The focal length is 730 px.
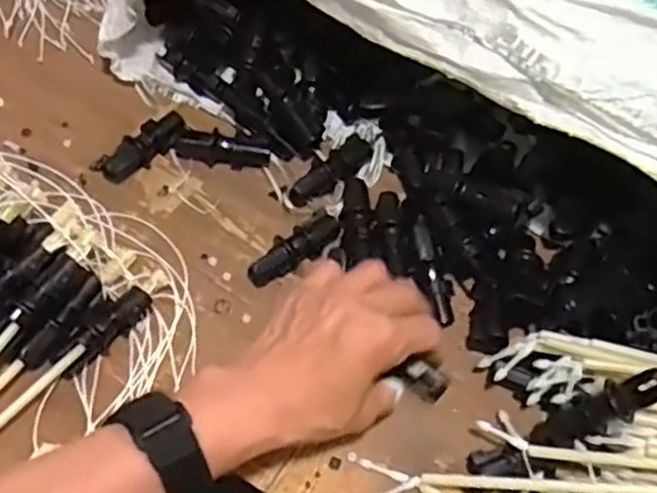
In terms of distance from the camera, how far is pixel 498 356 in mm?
431

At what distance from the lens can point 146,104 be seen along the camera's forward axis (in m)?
0.540

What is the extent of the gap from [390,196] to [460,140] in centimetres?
7.5

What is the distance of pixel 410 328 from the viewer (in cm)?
38.9

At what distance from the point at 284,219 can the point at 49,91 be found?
208 mm

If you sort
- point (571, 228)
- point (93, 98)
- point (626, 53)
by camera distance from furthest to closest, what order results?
point (93, 98), point (571, 228), point (626, 53)

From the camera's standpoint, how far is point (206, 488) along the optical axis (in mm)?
334

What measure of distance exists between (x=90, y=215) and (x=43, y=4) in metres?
0.204

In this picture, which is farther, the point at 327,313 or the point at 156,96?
the point at 156,96

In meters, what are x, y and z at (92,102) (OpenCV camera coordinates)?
(-0.175, -0.107, 0.536)

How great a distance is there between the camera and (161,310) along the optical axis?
0.461 m

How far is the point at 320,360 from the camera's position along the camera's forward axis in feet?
1.184

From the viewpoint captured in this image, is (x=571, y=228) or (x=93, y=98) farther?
(x=93, y=98)

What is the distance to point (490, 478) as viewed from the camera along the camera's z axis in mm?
406

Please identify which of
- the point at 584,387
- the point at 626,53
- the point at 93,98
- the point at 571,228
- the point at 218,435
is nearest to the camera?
the point at 218,435

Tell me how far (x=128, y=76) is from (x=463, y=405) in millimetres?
337

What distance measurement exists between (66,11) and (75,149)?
0.133 m

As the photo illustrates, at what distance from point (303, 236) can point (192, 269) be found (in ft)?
0.255

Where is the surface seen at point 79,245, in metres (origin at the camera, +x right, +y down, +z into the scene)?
(-0.151, 0.000, 0.439)

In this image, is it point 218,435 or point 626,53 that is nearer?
point 218,435

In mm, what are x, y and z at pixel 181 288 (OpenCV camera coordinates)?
(-96, 28, 471)

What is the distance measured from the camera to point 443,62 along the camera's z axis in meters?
0.411

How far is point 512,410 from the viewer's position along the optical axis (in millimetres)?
444
